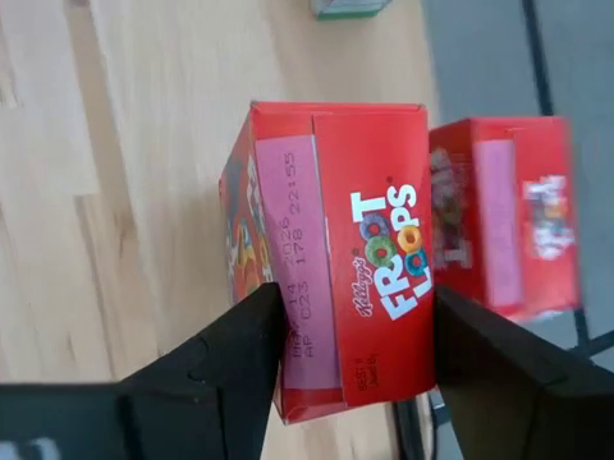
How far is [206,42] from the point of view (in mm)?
222

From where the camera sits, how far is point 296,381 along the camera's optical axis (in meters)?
0.091

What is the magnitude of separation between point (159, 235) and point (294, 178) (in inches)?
5.59

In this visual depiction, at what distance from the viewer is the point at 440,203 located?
0.151 m

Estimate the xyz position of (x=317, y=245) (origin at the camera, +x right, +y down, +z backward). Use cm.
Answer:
(0.2, 0.4, -9.1)

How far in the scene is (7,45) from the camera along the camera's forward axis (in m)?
0.315

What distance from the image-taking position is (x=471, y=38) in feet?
5.304

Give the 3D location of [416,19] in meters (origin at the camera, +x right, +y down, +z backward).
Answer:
(0.071, -0.137, -0.268)

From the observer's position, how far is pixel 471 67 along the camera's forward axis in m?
1.613

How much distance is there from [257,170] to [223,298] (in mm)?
144

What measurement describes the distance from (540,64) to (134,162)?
6.581ft

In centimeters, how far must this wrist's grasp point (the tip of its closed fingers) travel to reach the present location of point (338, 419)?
34.7

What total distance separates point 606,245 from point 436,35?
1.236 metres

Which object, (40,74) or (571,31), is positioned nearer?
(40,74)

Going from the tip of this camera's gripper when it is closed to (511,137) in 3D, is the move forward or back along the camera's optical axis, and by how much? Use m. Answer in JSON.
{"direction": "forward", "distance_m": 0.028}

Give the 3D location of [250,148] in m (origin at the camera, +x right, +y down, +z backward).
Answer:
(-0.013, -0.019, -0.097)

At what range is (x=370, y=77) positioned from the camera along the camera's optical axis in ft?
0.840

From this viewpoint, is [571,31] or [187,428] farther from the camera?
[571,31]

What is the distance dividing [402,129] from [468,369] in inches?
2.11

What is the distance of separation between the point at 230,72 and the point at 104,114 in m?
0.167

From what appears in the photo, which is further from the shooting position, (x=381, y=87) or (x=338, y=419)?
(x=338, y=419)

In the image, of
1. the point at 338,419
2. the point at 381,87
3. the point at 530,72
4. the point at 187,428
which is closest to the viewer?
the point at 187,428

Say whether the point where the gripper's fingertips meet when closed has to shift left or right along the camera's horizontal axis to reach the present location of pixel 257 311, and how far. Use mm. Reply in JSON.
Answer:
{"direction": "left", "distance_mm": 22}

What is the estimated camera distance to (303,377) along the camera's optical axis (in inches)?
3.56

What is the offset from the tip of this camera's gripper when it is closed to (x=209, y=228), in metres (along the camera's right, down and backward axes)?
(-0.064, -0.020, -0.112)

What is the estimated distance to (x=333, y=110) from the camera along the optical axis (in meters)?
0.092

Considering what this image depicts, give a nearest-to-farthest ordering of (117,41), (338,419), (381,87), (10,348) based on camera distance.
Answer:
1. (117,41)
2. (381,87)
3. (10,348)
4. (338,419)
